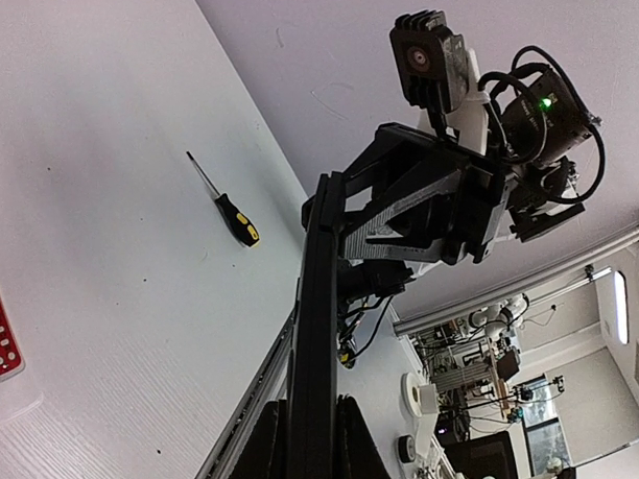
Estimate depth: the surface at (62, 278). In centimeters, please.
23.8
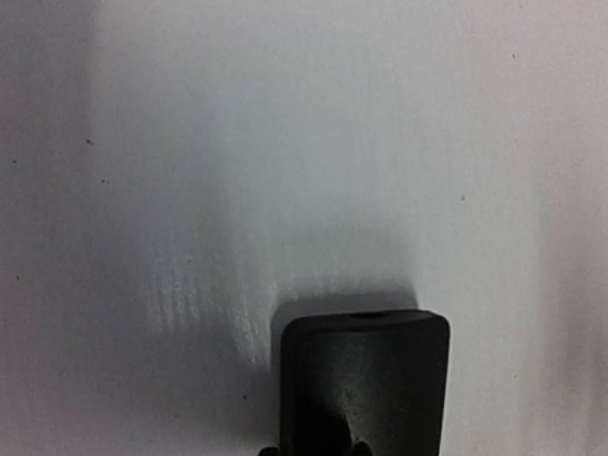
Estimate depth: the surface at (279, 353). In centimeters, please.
10.0
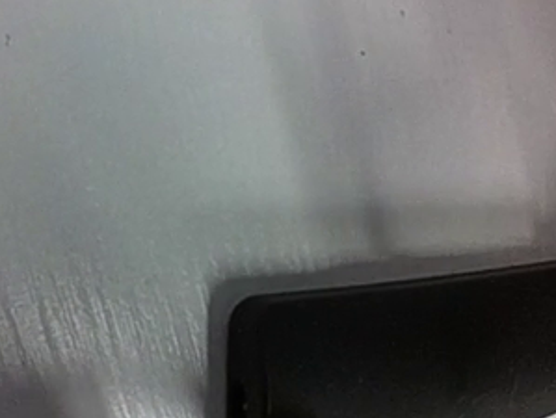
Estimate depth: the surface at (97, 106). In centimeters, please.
9.7
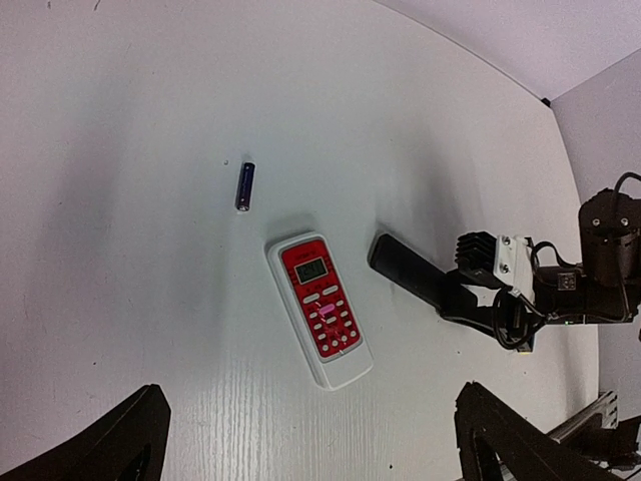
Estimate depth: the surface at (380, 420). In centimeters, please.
29.0
